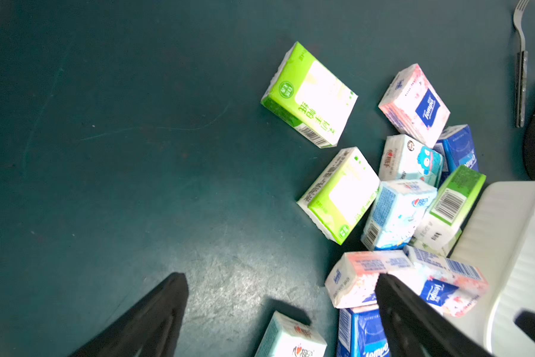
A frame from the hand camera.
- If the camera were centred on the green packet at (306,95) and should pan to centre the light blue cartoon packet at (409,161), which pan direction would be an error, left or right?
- Left.
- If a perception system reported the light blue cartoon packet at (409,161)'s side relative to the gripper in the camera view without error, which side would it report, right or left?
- Right.
